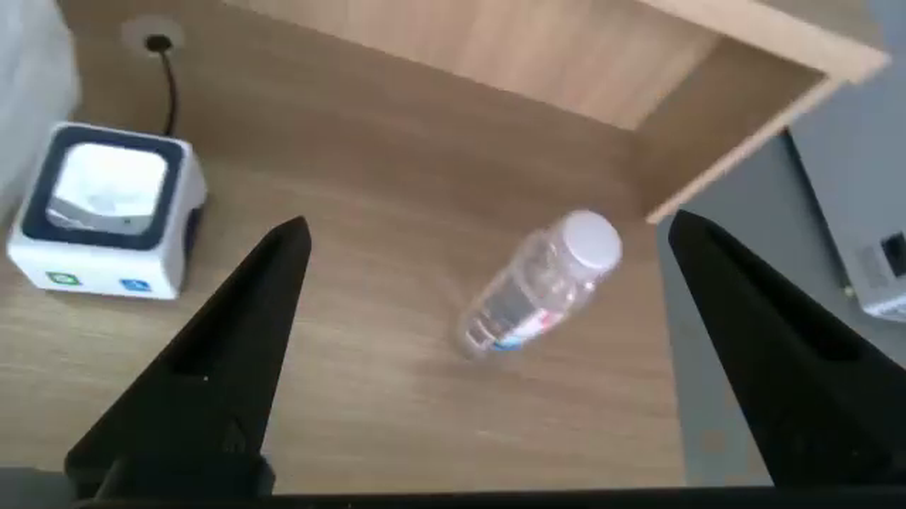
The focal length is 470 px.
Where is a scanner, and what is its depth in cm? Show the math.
Position in the image: (105, 212)
Endpoints: (95, 292), (120, 130)
Size in pixels = √((120 − 95)² + (292 − 130)²) = 164 px
True size ≈ 11.9 cm
Distance from the camera = focal length × true size / size in pixels = 470 × 11.9 / 164 = 34.1 cm
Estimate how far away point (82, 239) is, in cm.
30.7
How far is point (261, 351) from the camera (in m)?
0.09
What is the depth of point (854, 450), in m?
0.07
